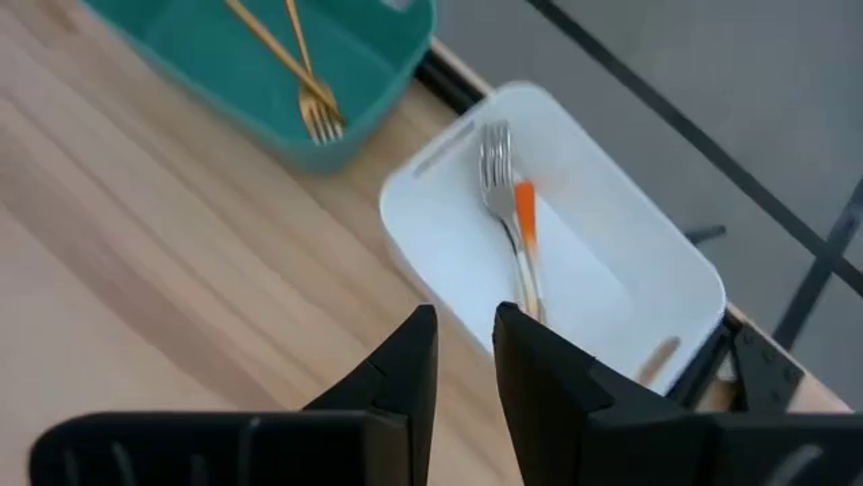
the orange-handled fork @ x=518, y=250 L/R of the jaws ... right
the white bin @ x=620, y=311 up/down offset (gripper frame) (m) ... down 0.104
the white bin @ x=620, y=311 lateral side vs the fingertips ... right
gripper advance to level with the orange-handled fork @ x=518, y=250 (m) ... 0.206
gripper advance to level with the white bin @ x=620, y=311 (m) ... 0.191
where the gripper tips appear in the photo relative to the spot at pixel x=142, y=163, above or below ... below
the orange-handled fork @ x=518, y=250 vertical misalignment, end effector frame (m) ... down 0.061
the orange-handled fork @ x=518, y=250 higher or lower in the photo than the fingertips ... higher
